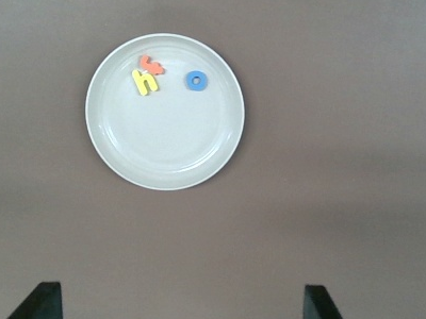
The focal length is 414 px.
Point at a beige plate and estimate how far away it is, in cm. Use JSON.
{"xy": [166, 143], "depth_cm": 54.6}
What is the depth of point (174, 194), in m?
0.56
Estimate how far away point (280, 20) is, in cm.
51.5
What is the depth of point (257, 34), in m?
0.52
